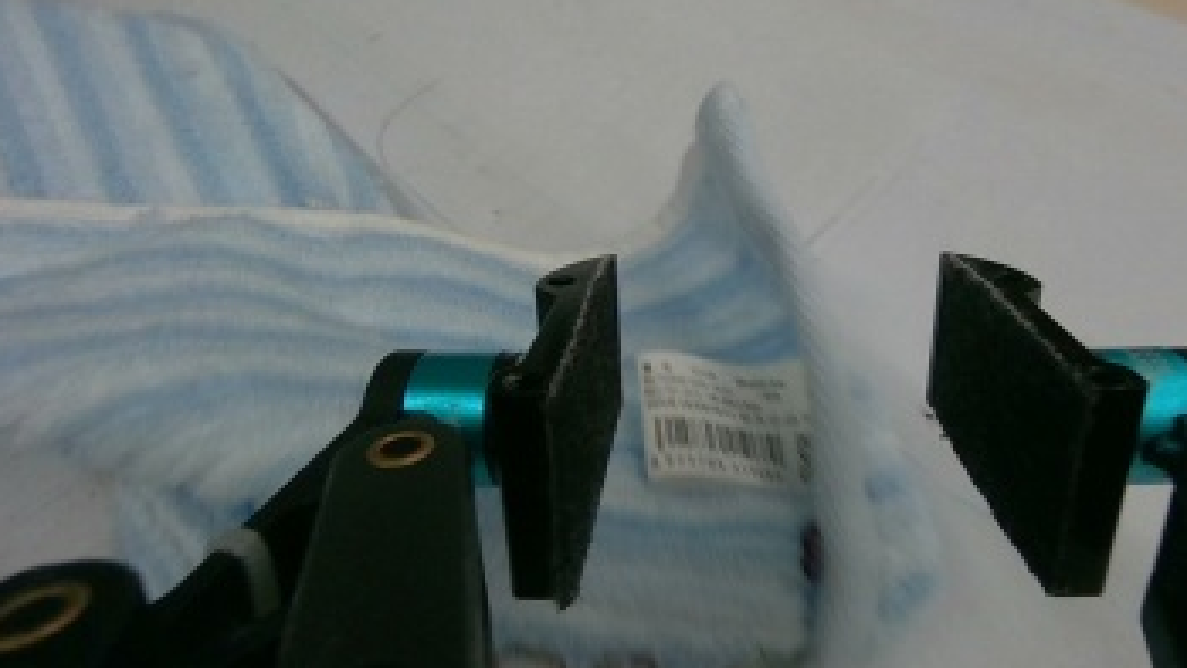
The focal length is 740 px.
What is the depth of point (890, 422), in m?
0.17
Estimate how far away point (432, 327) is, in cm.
18.4
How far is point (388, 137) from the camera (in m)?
0.24
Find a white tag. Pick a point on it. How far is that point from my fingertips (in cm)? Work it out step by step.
Where the fingertips would meet: at (759, 330), depth ≈ 11.2 cm
White tag: at (724, 411), depth ≈ 16.2 cm
Forward = object depth − fingertip depth = 16.2 − 11.2 = 5.0 cm
Right of the fingertips ≈ -0.4 cm
Down from the fingertips ≈ 2.1 cm
Distance = √(forward² + right² + down²) = √(5.0² + (-0.4)² + 2.1²) = 5.4 cm
